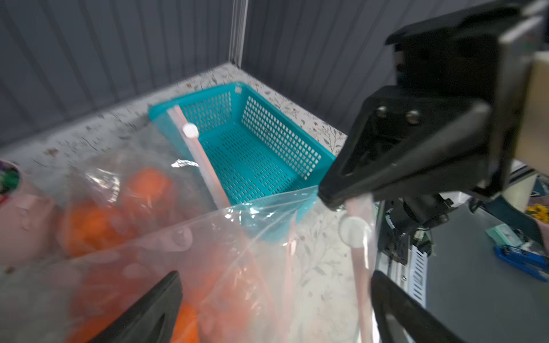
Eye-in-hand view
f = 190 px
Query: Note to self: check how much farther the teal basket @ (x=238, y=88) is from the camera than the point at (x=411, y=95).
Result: ~39.4 centimetres
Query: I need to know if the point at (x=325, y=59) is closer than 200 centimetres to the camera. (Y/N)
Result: Y
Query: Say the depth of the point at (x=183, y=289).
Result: ~26.2 centimetres
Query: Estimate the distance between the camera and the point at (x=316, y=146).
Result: ~45.3 centimetres
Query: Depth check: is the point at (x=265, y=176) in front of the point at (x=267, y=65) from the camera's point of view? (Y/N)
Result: Y
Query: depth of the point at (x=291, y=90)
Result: ~79.0 centimetres
